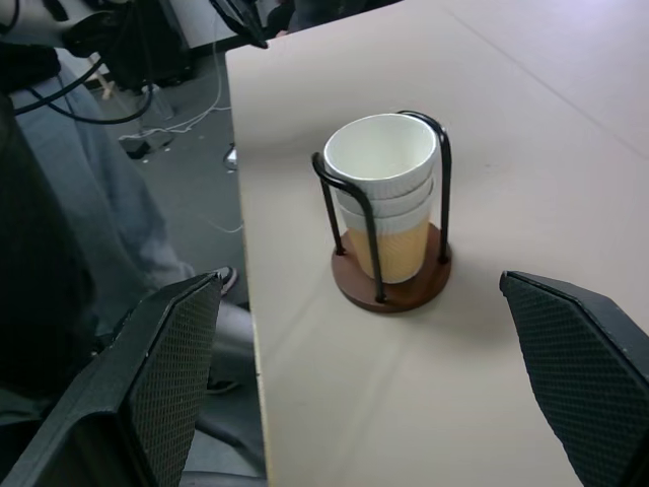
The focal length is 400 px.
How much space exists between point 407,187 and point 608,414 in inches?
7.64

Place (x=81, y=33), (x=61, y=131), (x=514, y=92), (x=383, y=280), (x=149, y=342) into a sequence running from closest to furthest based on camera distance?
(x=149, y=342) → (x=383, y=280) → (x=81, y=33) → (x=514, y=92) → (x=61, y=131)

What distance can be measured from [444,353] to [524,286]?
0.699 ft

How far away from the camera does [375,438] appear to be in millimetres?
263

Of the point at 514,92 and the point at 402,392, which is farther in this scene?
the point at 514,92

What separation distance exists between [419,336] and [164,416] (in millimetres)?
260

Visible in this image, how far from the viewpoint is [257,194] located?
0.459 meters

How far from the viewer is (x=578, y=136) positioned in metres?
0.415

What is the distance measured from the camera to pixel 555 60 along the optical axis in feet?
1.714

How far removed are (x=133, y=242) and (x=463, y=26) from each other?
2.849 feet

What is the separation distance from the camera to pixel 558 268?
1.038 feet

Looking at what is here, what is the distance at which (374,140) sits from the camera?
28.5cm

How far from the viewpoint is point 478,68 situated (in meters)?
0.547

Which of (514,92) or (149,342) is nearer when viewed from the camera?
(149,342)

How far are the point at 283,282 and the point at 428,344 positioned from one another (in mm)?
138

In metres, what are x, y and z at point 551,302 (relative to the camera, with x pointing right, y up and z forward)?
(0.048, -0.012, 0.083)

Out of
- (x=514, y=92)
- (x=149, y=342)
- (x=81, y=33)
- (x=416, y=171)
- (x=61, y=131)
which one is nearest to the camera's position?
(x=149, y=342)

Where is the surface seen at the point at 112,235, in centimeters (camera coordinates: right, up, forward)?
(-45.5, 1.6, 87.4)

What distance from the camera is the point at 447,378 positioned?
0.914 feet

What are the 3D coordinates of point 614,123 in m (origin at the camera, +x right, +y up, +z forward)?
(0.310, 0.126, 0.417)

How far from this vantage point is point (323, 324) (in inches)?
12.94

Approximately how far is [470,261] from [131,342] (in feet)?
1.025

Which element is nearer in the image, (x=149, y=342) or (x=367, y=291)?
(x=149, y=342)
